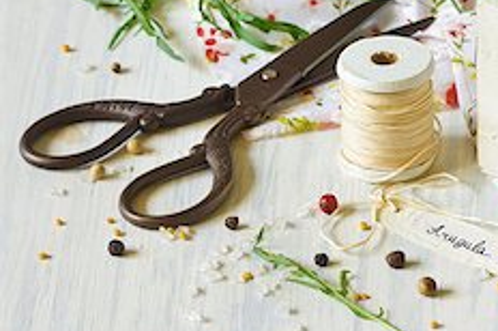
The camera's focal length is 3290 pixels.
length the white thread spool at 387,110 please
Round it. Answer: Roughly 5 centimetres.
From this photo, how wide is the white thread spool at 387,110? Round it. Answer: Roughly 3 centimetres.
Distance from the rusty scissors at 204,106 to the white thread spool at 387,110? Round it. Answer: Roughly 8 centimetres.
